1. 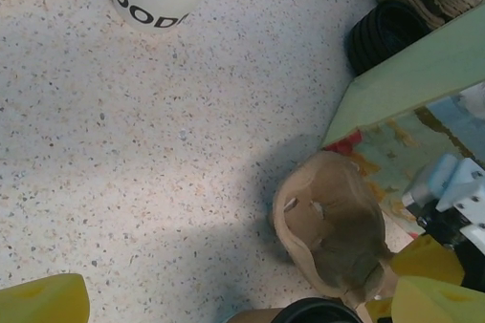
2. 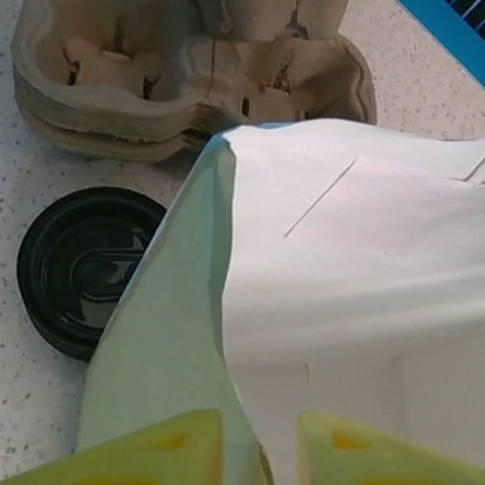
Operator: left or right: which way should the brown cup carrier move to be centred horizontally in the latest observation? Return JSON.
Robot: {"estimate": "right"}
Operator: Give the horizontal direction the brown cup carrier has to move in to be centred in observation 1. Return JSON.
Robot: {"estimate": "left"}
